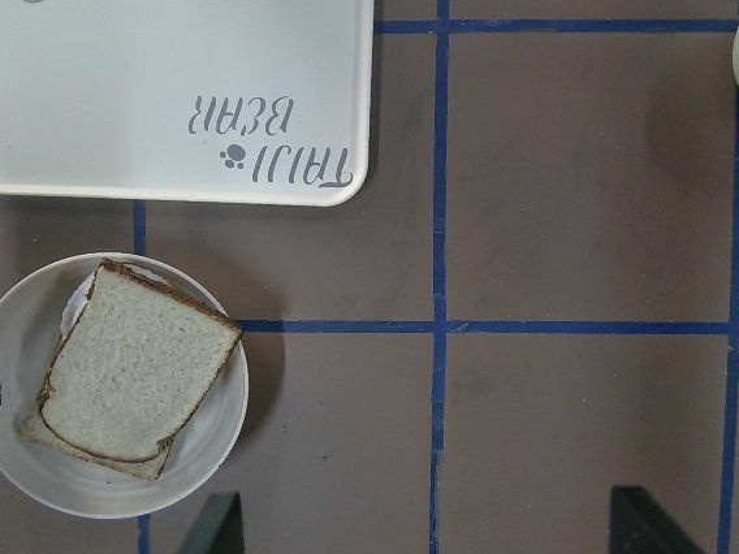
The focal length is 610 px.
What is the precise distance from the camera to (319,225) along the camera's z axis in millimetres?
491

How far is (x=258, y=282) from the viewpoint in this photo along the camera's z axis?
49.5 cm

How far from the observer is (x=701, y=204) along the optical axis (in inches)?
18.87

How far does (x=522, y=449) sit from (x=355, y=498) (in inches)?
5.66

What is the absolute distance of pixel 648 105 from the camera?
0.477 meters

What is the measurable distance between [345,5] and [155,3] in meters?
0.151

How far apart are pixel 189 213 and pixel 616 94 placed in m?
0.354

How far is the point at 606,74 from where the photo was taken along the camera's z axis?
18.78 inches

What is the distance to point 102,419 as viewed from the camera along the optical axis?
0.460 m

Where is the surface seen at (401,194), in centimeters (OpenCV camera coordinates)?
(2.6, -6.6, 48.7)

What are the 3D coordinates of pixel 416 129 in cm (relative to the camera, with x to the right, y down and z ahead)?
(3.8, -11.8, 48.5)

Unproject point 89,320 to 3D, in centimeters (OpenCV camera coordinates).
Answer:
(-20.5, 3.2, 44.4)

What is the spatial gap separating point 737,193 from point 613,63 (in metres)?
0.143

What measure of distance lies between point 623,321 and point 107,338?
0.400 metres

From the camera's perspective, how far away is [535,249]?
48.6 cm

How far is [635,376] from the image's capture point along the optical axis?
1.602ft

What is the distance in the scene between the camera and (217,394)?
1.631 feet

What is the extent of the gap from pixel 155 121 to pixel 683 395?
1.578ft
